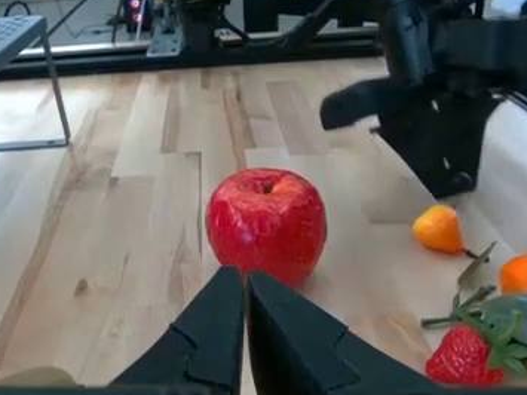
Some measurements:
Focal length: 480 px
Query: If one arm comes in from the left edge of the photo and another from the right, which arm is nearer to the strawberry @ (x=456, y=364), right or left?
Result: right
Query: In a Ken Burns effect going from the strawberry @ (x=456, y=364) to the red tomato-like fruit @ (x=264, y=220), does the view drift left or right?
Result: left
